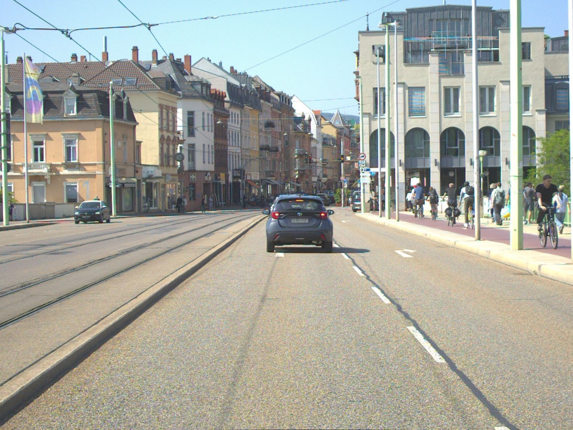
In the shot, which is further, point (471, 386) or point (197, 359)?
point (197, 359)

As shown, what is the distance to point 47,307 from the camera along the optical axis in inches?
615

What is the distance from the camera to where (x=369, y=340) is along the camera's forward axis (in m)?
12.6

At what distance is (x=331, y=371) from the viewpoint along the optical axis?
413 inches

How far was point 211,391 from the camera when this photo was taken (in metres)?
9.36

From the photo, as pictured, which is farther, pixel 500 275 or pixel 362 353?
pixel 500 275

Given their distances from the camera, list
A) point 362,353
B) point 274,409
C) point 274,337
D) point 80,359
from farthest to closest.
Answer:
point 274,337, point 362,353, point 80,359, point 274,409

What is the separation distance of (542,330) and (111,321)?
4.80m

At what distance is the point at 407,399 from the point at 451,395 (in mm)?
356

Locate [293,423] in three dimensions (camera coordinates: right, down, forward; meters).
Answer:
(0.05, 1.36, 8.11)

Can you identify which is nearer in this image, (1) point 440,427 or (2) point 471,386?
(1) point 440,427

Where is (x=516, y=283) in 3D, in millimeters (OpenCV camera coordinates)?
(3863, 1152, 20580)

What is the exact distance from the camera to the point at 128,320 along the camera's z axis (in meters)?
13.6

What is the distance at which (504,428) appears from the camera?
26.1ft

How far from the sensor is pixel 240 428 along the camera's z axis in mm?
7911

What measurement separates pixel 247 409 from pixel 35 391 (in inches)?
61.8

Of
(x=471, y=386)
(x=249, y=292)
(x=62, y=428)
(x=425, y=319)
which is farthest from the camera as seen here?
(x=249, y=292)

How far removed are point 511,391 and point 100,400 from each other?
3.12 meters

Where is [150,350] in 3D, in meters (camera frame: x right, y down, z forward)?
(-1.30, 1.28, 11.72)

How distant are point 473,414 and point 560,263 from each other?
14938 millimetres

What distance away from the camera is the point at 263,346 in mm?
12006

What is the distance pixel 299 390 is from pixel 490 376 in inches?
68.1

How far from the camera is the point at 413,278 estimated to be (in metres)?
21.8
